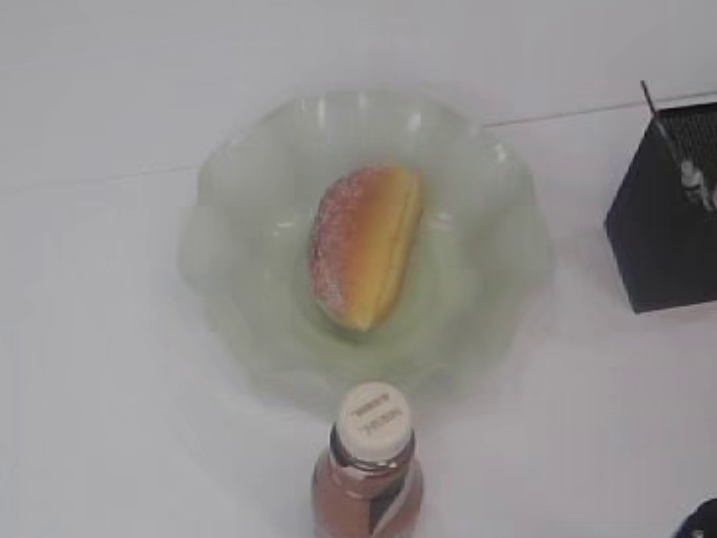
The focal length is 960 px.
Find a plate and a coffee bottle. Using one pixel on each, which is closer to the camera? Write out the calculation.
Plate: at (242, 258), depth ≈ 59.6 cm
Coffee bottle: at (368, 482), depth ≈ 42.5 cm
Compare the depths: 42.5 < 59.6
Answer: coffee bottle
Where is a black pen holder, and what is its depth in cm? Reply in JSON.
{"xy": [710, 203], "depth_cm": 52.7}
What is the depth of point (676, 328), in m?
0.609
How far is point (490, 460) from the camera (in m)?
0.570
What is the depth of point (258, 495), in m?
0.557
